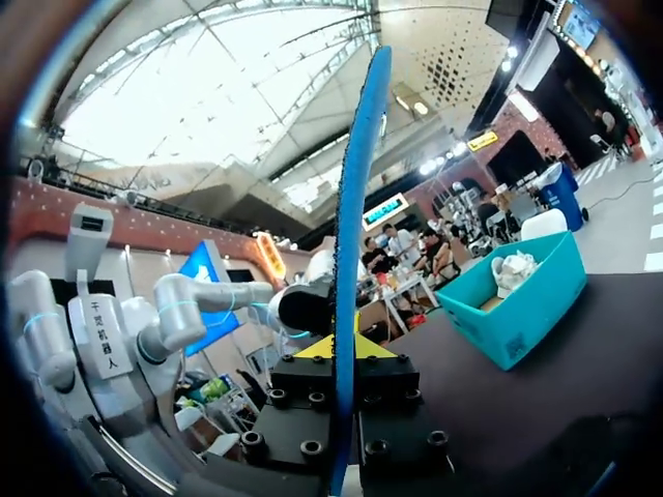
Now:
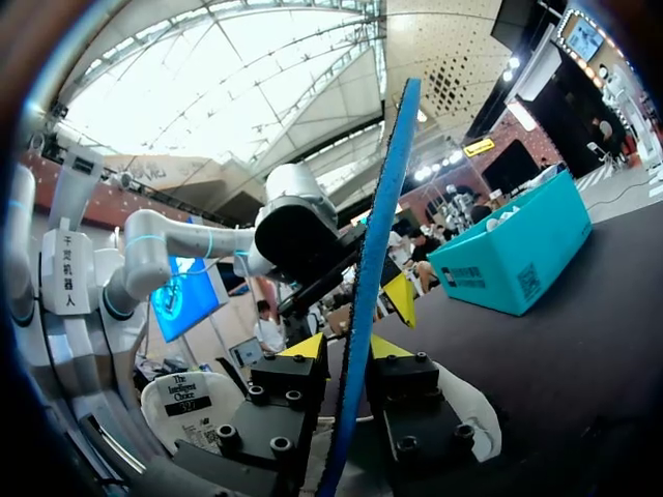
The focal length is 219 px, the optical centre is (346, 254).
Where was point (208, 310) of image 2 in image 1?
[229, 330]
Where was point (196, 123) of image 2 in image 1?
[197, 129]
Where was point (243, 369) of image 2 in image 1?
[261, 374]
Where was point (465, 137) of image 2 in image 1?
[468, 129]
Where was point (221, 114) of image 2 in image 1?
[221, 118]
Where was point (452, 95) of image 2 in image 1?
[451, 86]
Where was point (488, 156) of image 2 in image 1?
[492, 148]
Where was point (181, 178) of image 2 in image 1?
[186, 185]
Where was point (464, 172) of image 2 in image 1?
[469, 164]
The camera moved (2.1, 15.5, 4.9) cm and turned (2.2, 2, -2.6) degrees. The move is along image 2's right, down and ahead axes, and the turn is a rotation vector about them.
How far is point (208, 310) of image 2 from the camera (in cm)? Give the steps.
Same point in image 1: (229, 330)
Lens distortion: too large to triangulate
Estimated depth ≈ 115.8 cm
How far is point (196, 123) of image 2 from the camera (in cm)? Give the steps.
Same point in image 1: (197, 129)
Lens distortion: too large to triangulate
Estimated depth ≈ 285.4 cm
